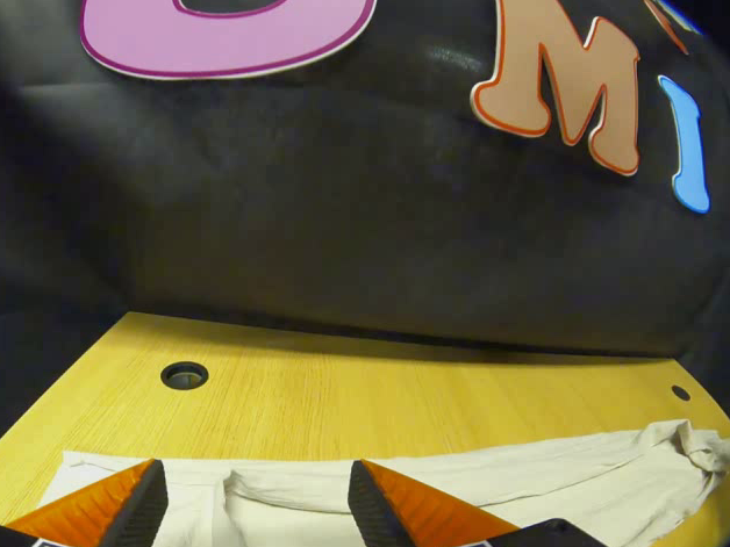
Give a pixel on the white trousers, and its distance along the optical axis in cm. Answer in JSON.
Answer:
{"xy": [515, 479], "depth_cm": 27.8}

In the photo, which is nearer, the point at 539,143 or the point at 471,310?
the point at 539,143

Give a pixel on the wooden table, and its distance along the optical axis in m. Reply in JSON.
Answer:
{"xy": [359, 397], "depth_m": 0.377}

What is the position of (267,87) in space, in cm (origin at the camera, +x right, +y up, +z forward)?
(-6.9, 18.0, 27.1)

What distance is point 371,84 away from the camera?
0.925ft

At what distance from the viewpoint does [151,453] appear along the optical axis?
0.784ft

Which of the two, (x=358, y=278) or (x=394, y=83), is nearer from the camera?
(x=394, y=83)

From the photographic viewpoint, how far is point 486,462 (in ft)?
0.967

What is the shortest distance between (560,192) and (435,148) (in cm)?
16.1

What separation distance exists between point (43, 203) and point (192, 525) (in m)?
0.402

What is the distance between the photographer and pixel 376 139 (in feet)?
1.026

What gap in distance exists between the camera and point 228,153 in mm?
301

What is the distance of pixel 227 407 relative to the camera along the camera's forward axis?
32.2 cm

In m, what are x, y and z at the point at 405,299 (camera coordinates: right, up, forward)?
(0.046, -0.032, 0.420)

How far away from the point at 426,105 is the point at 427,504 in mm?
323

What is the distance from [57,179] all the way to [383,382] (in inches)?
17.54

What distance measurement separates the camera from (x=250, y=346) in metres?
0.434

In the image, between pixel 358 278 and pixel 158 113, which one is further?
pixel 358 278

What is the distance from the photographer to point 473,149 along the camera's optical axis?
328 millimetres
